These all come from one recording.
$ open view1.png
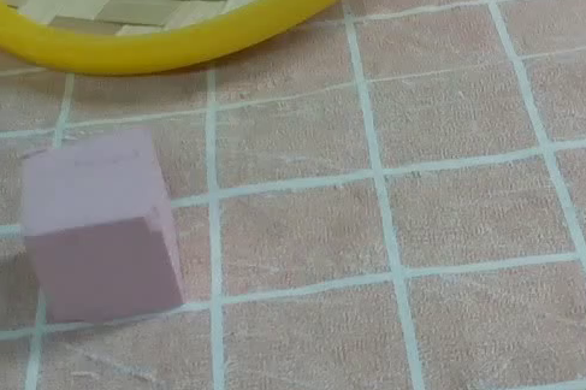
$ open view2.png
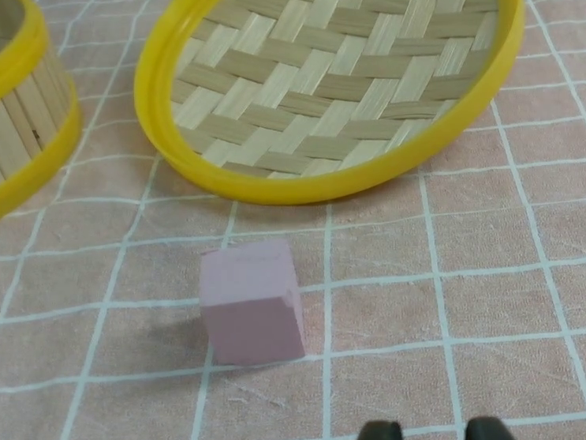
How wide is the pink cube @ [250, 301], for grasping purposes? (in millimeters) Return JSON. {"value_mm": 36}
